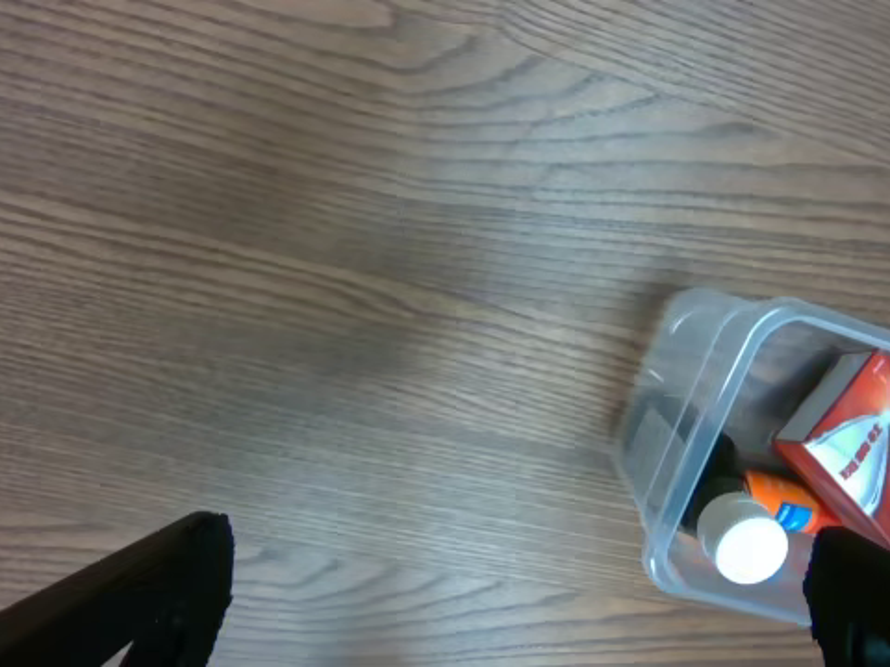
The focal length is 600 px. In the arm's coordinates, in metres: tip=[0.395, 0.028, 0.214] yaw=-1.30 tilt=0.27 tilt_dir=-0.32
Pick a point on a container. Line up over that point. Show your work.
Container: at (740, 358)
Where the gripper would land: (452, 300)
Error right in the picture ≈ 0.104 m
Error up in the picture ≈ -0.006 m
Picture right, in the arm's axes = (cos(yaw), sin(yaw)) = (cos(-1.30), sin(-1.30)) = (0.267, -0.964)
Picture up, in the arm's axes = (-sin(yaw), cos(yaw)) = (0.964, 0.267)
Move = error right * picture right + error up * picture up = 0.104 * (0.267, -0.964) + (-0.006) * (0.964, 0.267) = (0.022, -0.102) m
New position = tip + move = (0.395, 0.028) + (0.022, -0.102) = (0.417, -0.074) m
Distance to move = sqrt(0.022^2 + (-0.102)^2) = 0.104 m
Lined up to begin with (within 0.02 m)? 0.104 >= 0.02, so no
